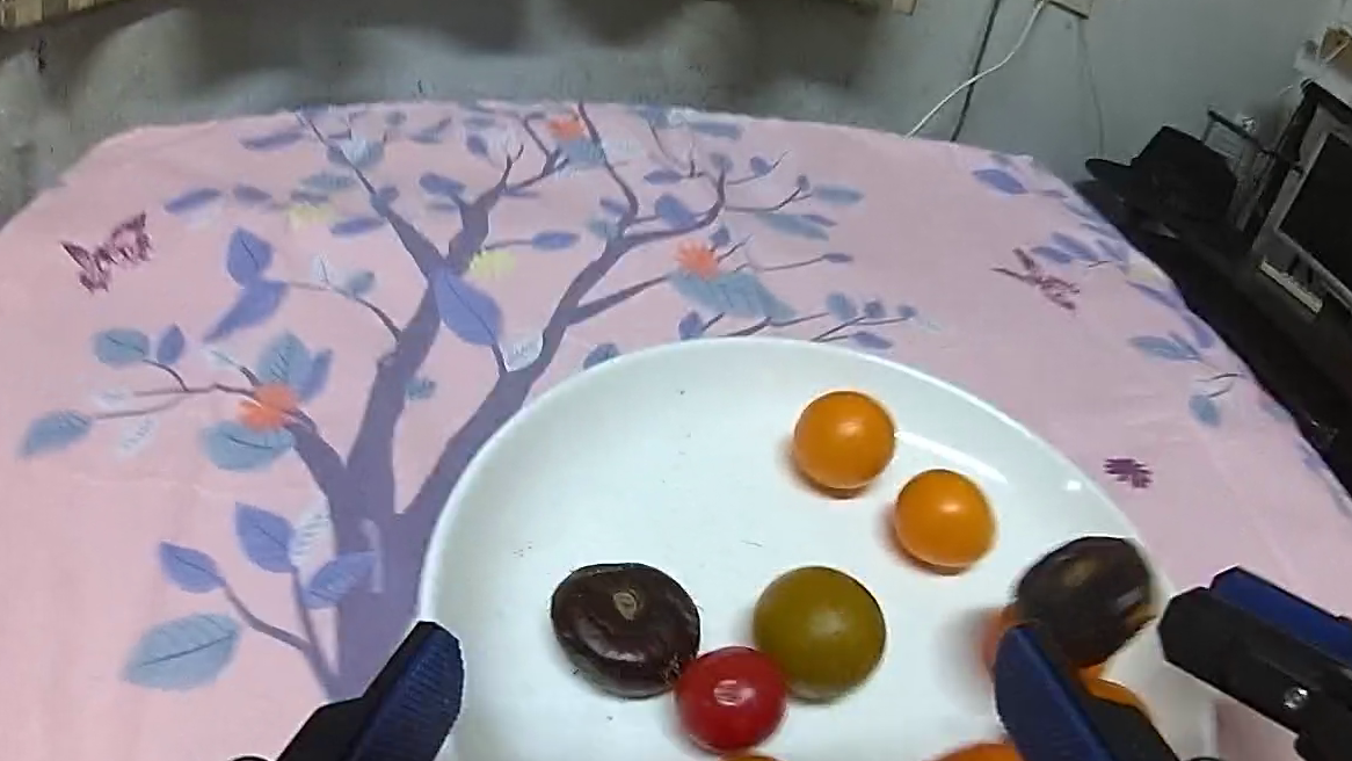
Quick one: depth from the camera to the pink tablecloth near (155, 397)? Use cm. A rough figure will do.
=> Around 23cm.
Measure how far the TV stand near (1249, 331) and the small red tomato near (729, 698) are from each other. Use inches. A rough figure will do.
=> Around 44in.
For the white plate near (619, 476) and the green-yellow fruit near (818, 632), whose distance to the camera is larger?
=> The white plate.
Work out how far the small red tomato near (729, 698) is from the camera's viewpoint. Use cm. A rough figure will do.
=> Around 17cm.
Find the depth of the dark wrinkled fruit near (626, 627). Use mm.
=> Around 186mm.
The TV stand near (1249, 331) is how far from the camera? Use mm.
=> Around 892mm.
